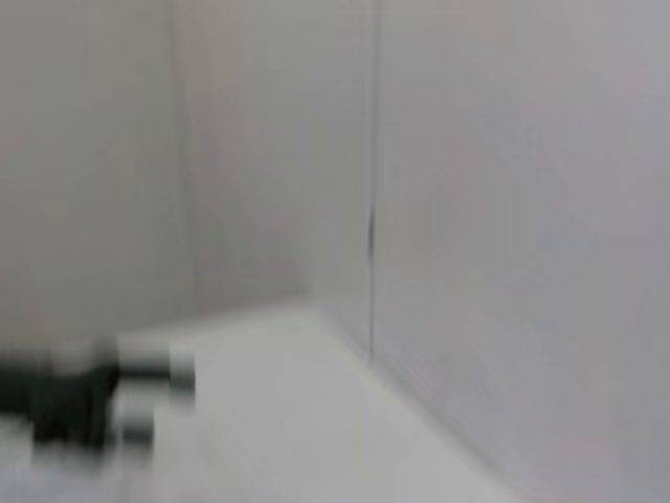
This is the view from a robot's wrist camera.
Comparing the spot at (227,397) and the spot at (410,249), the smaller distance from the camera belongs to the spot at (410,249).
Comparing the spot at (387,416) and the spot at (272,344), the smaller distance from the camera belongs to the spot at (387,416).
Comparing the spot at (345,411) and the spot at (485,85), the smaller distance from the camera belongs to the spot at (485,85).
The distance from the camera to the spot at (607,43) is 0.387 metres.
distance from the spot at (607,43) to the spot at (272,344) is roughly 0.542 metres
